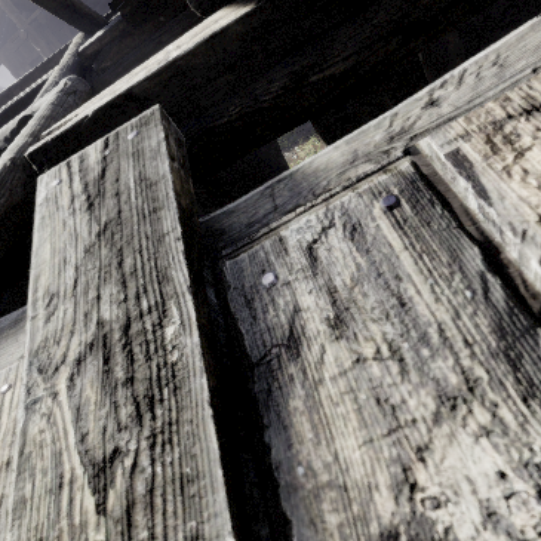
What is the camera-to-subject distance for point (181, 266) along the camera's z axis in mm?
1005

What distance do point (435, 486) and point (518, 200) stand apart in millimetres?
491

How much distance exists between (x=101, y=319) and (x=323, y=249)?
0.51m

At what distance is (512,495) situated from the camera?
0.63 m

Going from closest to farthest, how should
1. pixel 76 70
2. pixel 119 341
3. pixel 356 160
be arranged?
pixel 119 341, pixel 356 160, pixel 76 70

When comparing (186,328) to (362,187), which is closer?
(186,328)

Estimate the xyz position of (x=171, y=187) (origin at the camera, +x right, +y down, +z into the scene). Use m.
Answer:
(-0.25, -0.21, 1.15)

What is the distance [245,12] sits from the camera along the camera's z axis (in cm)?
295

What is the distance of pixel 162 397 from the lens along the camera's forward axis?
0.84m

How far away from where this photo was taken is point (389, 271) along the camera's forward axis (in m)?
0.89

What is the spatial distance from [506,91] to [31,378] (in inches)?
48.5

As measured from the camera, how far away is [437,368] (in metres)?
0.76

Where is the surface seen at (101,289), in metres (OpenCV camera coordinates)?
(-0.40, 0.05, 1.08)

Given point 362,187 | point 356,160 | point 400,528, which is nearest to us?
point 400,528

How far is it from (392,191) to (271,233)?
26cm

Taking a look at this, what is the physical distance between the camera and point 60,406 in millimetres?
937

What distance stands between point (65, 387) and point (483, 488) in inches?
30.4

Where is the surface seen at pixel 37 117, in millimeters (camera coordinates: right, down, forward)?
(-2137, -1398, 4112)

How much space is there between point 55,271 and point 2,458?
461 millimetres

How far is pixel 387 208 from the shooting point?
0.97 metres

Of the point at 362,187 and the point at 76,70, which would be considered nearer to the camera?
the point at 362,187

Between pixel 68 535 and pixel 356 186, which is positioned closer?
pixel 68 535

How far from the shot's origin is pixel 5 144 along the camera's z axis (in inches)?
196
